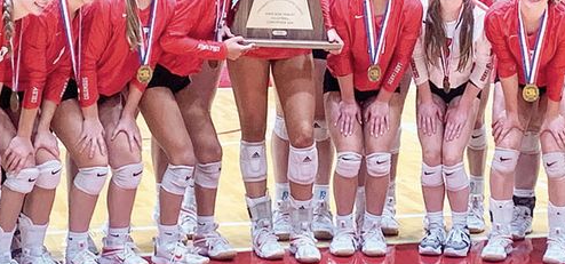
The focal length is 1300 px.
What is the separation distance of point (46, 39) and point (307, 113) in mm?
1049

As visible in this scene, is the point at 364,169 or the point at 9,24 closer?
the point at 9,24

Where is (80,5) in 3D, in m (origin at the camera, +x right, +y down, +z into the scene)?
(-0.66, -0.42, 4.31)

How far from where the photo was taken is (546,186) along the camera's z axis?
248 inches

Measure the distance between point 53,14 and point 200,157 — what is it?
2.65 feet

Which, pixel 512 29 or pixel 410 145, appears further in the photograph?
pixel 410 145

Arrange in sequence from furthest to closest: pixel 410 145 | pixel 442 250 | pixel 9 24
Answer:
1. pixel 410 145
2. pixel 442 250
3. pixel 9 24

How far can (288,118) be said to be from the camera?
4.82 meters

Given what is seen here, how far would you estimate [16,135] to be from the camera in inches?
172

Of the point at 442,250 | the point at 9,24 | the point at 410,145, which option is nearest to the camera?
the point at 9,24

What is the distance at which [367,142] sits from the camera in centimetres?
487

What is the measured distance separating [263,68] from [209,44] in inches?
15.2

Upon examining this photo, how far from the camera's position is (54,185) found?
444 cm

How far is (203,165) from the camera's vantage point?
4737mm

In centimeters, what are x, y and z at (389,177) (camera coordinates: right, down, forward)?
(41, 17, 494)

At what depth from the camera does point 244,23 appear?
15.0 ft

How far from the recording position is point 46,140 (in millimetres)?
4378

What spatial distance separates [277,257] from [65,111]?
3.13 ft

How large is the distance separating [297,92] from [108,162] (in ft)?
2.48

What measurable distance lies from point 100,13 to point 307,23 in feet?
2.39

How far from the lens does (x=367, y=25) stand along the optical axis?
466 centimetres

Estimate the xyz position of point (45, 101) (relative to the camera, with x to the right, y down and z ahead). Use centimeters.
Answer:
(-79, -10, 436)
